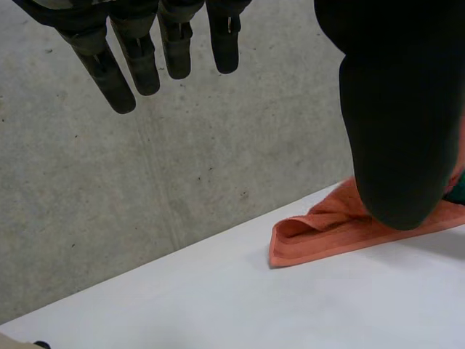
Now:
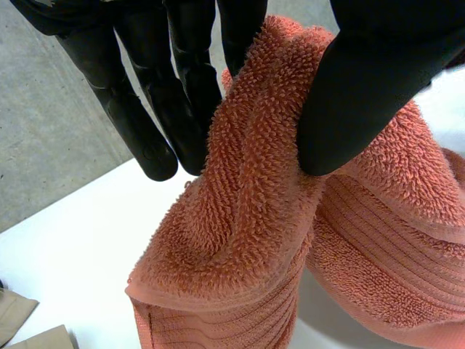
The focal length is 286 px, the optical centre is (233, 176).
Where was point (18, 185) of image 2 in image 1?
[83, 256]
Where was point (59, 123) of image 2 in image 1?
[134, 203]
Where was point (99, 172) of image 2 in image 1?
[156, 255]
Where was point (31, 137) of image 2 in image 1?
[108, 212]
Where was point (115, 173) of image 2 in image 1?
[171, 258]
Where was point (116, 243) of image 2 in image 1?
[178, 334]
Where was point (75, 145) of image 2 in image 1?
[142, 226]
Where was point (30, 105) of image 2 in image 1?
[116, 185]
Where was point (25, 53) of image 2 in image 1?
[126, 143]
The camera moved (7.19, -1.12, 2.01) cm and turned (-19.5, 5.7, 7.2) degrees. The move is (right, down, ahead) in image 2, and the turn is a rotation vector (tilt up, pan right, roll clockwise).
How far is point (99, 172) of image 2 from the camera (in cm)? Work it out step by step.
Match in image 1: (156, 255)
Lens distortion: small
With the camera's turn undone = (156, 255) rotated by (19.5, -5.7, -7.2) degrees = (133, 167)
Disparity in x = 133 - 99 = 34 px
Pixels from centre = 133 - 233 = -100 px
Depth = (focal length * move right - pixels from centre * move ahead) / disparity = (286 * 7.19 - (-100) * 2.01) / 34 = (2056.34 - (-201)) / 34 = 2257.34 / 34 = 66.4 cm
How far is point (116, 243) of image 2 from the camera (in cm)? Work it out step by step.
Match in image 1: (178, 334)
Lens distortion: small
With the camera's turn undone = (178, 334) rotated by (19.5, -5.7, -7.2) degrees = (169, 232)
Disparity in x = 169 - 116 = 53 px
Pixels from centre = 169 - 233 = -64 px
Depth = (focal length * move right - pixels from centre * move ahead) / disparity = (286 * 7.19 - (-64) * 2.01) / 53 = (2056.34 - (-128.64)) / 53 = 2184.98 / 53 = 41.2 cm
